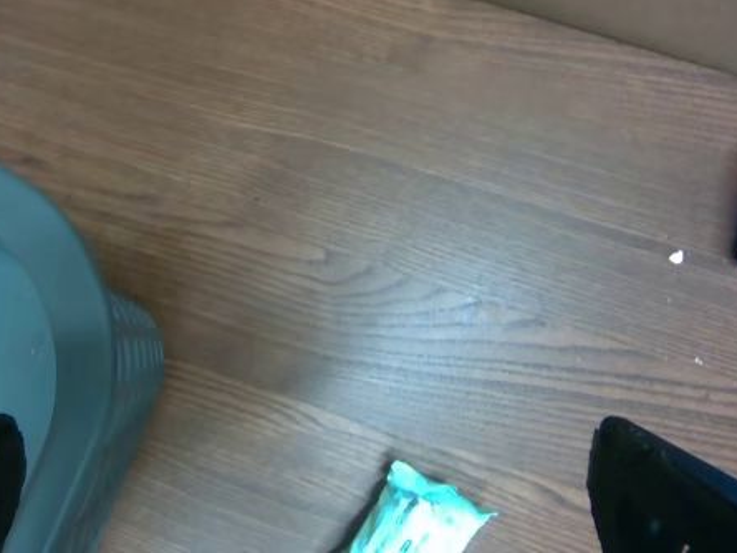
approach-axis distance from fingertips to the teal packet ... 7.5 inches
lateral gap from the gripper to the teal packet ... right 3.5 inches
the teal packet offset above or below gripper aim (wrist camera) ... down 10.5 inches
